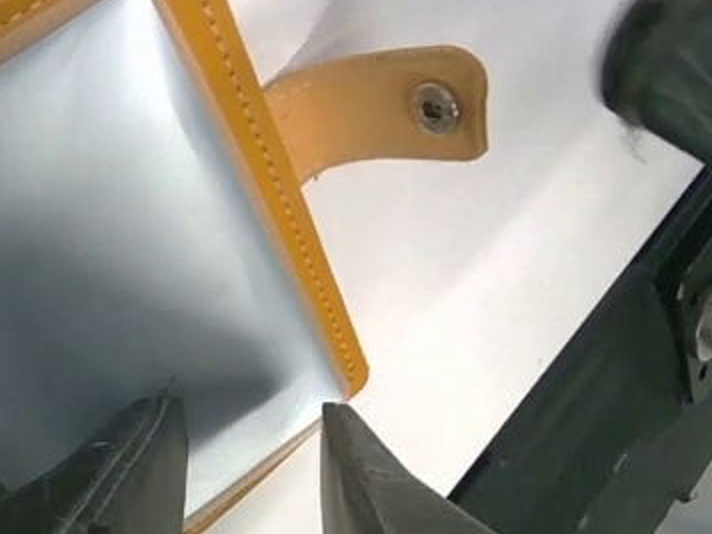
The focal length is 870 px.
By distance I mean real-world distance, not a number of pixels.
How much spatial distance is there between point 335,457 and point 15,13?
0.255ft

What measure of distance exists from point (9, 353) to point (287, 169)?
2.37 inches

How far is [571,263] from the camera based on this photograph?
0.26 metres

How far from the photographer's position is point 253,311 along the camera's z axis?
0.16m

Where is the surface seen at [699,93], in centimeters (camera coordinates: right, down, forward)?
(2.9, -1.5, 7.9)

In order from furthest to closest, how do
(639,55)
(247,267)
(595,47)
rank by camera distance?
1. (595,47)
2. (247,267)
3. (639,55)

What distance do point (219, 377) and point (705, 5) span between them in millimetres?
109

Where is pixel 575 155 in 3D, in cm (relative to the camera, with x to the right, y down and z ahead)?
(5.9, -3.0, 24.7)

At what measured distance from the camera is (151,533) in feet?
0.35

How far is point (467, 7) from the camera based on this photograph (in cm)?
19.9

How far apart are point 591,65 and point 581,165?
0.03m

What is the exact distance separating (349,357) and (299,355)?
1.8 centimetres

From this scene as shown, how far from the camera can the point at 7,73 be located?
120 mm

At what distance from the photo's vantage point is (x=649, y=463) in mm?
338

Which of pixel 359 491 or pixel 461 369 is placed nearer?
pixel 359 491

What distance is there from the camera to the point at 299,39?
0.545ft

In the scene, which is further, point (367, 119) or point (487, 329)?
point (487, 329)

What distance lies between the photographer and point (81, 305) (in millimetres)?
136

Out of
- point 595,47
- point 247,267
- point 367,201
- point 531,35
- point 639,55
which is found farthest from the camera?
point 595,47

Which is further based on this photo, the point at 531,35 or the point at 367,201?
the point at 531,35

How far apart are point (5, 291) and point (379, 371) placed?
10.3 centimetres

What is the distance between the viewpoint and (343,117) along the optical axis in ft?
0.53

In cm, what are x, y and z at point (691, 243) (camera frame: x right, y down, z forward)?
(11.4, -0.8, 31.0)
